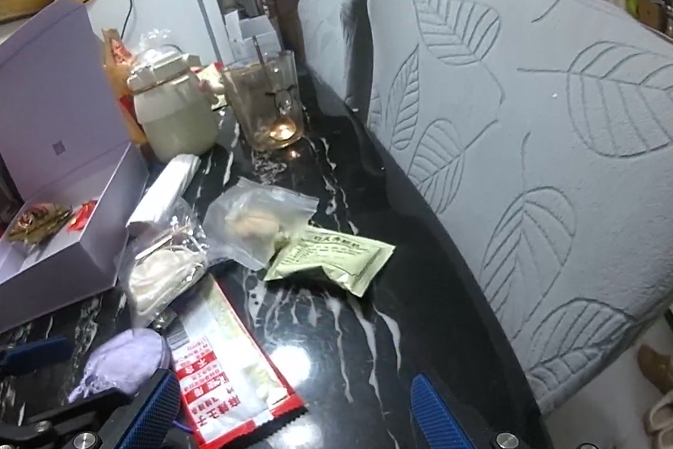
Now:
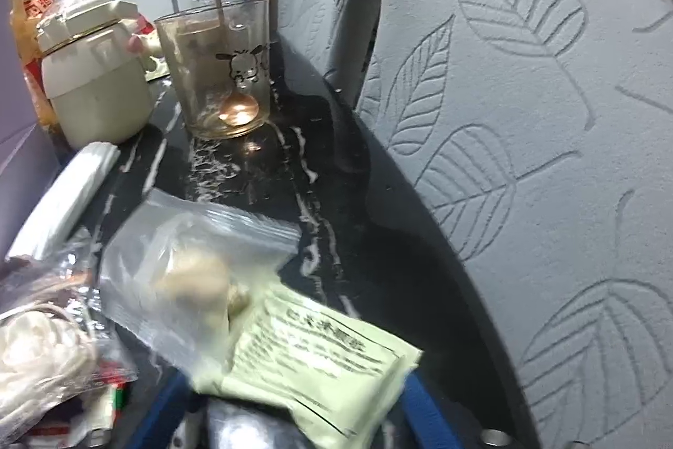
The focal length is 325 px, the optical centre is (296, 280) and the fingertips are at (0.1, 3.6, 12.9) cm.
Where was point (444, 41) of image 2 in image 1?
[415, 64]
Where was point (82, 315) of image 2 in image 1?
[195, 246]
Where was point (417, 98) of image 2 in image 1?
[403, 108]
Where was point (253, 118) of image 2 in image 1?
[293, 134]
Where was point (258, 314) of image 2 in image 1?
[296, 243]
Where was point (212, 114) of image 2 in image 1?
[264, 133]
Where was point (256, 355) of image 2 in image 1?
[298, 256]
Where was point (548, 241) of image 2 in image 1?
[486, 182]
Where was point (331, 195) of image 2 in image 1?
[345, 175]
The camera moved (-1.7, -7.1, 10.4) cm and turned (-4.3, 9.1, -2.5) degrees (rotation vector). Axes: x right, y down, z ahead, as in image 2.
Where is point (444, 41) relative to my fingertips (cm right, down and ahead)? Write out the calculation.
In image 1: (415, 64)
Lens distortion: too large to triangulate
Estimated depth ≈ 17.8 cm
Right of the camera ≈ 11.3 cm
Down from the camera ≈ -18.2 cm
From the fingertips = (right, down, depth) − fingertips = (11.3, -18.2, 17.8) − (0.1, 3.6, 12.9) = (11.2, -21.8, 4.9) cm
Between the fingers? no
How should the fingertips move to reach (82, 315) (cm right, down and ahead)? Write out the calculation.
In image 1: (195, 246)
Lens distortion: too large to triangulate
Estimated depth ≈ 13.5 cm
Right of the camera ≈ -10.6 cm
Down from the camera ≈ 1.7 cm
From the fingertips = (right, down, depth) − fingertips = (-10.6, 1.7, 13.5) − (0.1, 3.6, 12.9) = (-10.7, -1.9, 0.6) cm
Between the fingers? no
